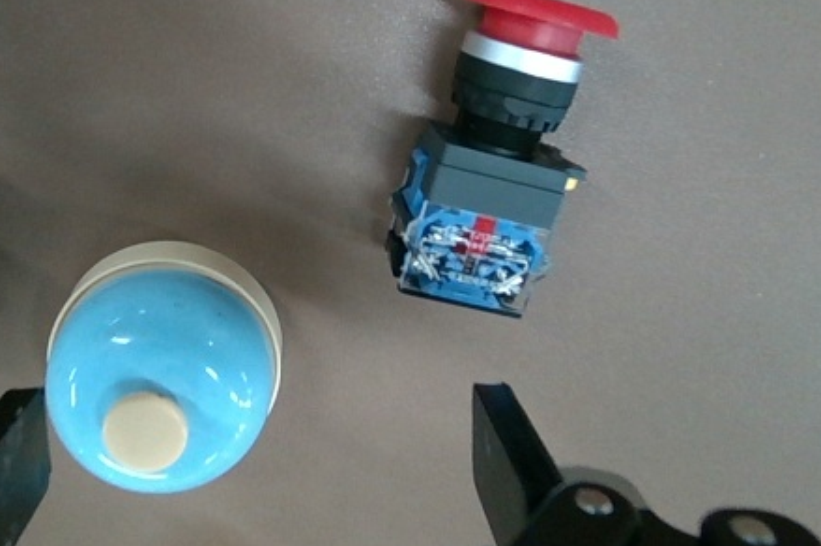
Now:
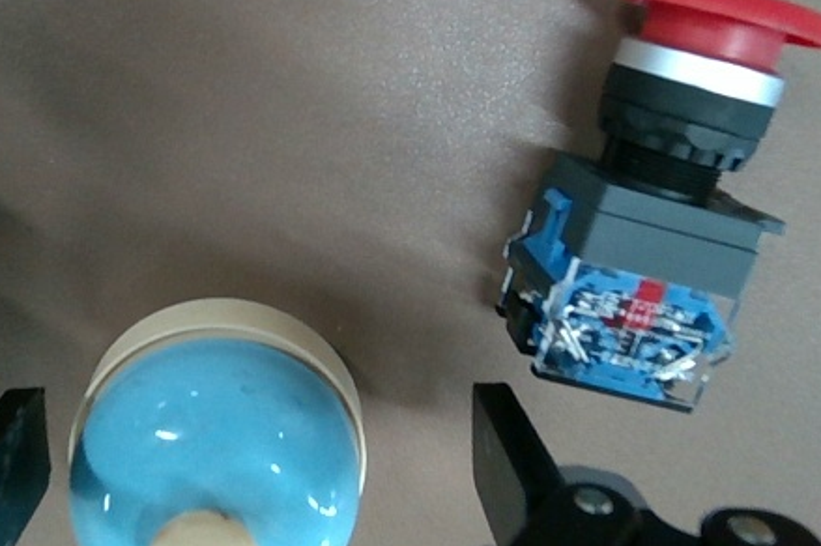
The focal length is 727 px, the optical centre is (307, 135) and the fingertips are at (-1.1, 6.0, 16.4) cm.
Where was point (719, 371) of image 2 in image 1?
[540, 285]
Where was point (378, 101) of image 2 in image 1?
[286, 82]
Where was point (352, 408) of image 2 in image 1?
[268, 324]
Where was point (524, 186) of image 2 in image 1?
[404, 147]
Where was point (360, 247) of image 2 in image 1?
[274, 198]
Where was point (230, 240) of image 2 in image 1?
[172, 193]
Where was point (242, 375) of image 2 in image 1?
[178, 295]
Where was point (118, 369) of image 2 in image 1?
[84, 294]
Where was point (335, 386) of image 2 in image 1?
[252, 303]
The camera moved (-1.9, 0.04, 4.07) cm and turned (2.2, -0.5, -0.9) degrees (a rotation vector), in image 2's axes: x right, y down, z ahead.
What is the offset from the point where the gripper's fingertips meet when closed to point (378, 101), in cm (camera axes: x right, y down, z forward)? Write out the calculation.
Same point in image 1: (286, 82)
Lens distortion: small
With the camera's turn undone = (286, 82) rotated by (-2.2, 0.5, 0.9) degrees = (293, 110)
Shift in x = 293 - 378 = -85 px
Pixels from centre = 293 - 307 = -14 px
Depth = (focal length * move right - pixels from centre * move ahead) / shift = (727 * (-1.9) - (-14) * 4.07) / (-85) = (-1381.3 - (-56.98)) / (-85) = -1324.32 / (-85) = 15.6 cm
Right of the camera = (x - centre x) * depth / focal length = (378 - 307) * 15.6 / 727 = 1.5 cm
Down from the camera = (y - centre y) * depth / focal length = (101 - 135) * 15.6 / 727 = -0.7 cm
Offset = (right, down, depth) - fingertips = (1.5, -0.7, 15.6) - (-1.1, 6.0, 16.4) = (2.6, -6.7, -0.8) cm
Would the fingertips close on that exact spot? no
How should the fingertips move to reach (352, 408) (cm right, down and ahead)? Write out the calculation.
Same point in image 1: (268, 324)
Lens distortion: small
With the camera's turn undone = (268, 324) rotated by (-2.2, 0.5, 0.9) degrees = (271, 353)
Shift in x = 271 - 352 = -81 px
Pixels from centre = 271 - 307 = -36 px
Depth = (focal length * move right - pixels from centre * move ahead) / shift = (727 * (-1.9) - (-36) * 4.07) / (-81) = (-1381.3 - (-146.52)) / (-81) = -1234.78 / (-81) = 15.2 cm
Right of the camera = (x - centre x) * depth / focal length = (352 - 307) * 15.2 / 727 = 0.9 cm
Down from the camera = (y - centre y) * depth / focal length = (408 - 135) * 15.2 / 727 = 5.7 cm
Offset = (right, down, depth) - fingertips = (0.9, 5.7, 15.2) - (-1.1, 6.0, 16.4) = (2.0, -0.3, -1.2) cm
Would the fingertips close on that exact spot? maybe
